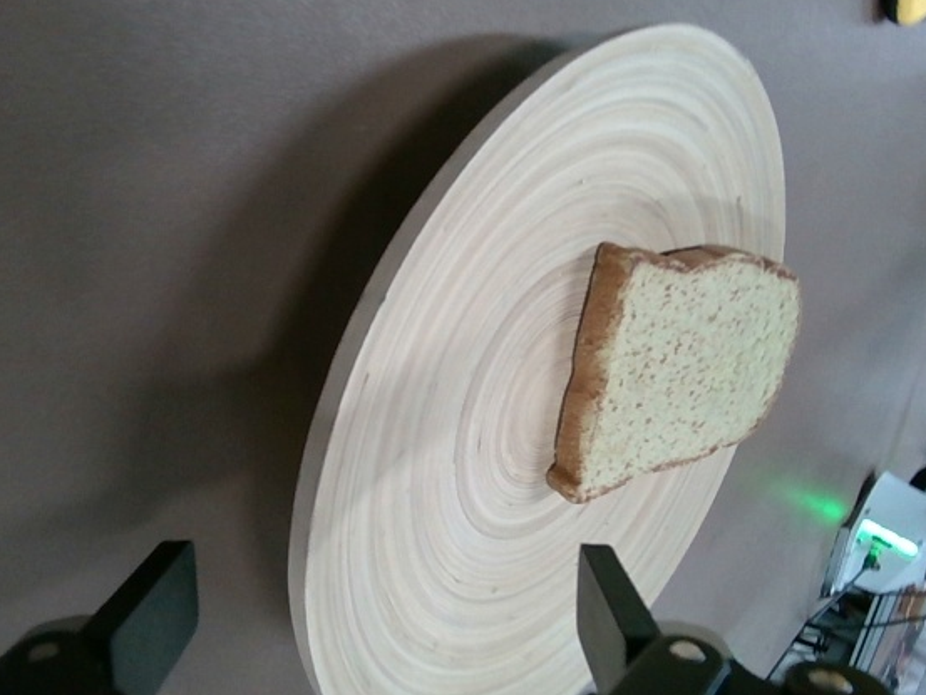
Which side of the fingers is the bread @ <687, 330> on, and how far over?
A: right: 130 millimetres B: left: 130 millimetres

A

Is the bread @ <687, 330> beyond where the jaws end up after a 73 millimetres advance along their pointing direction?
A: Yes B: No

A

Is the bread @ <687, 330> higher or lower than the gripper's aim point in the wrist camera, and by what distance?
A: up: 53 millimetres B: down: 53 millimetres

A

